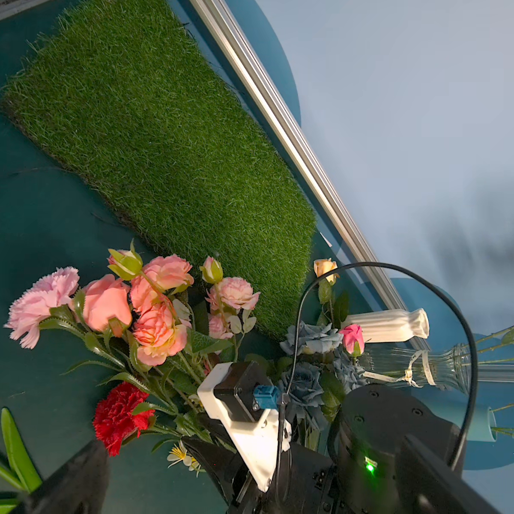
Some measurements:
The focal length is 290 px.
### Is the red carnation at (115, 423) inside a full-height crop that spans from the image's left edge to the gripper?
yes

### Dragging the pink carnation at (52, 290) to the left in the image: away from the centre or toward the centre?
away from the centre

